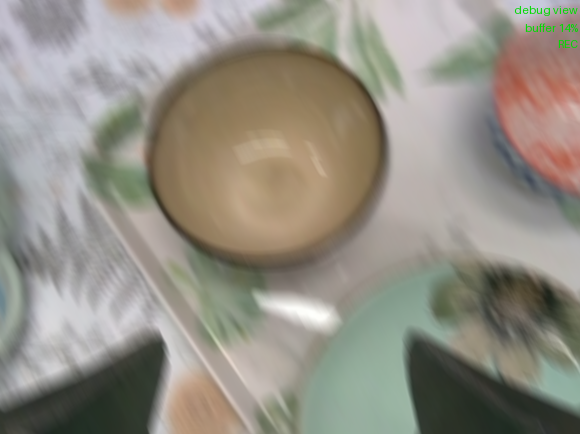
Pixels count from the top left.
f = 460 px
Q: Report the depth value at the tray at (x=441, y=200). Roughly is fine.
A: 31 cm
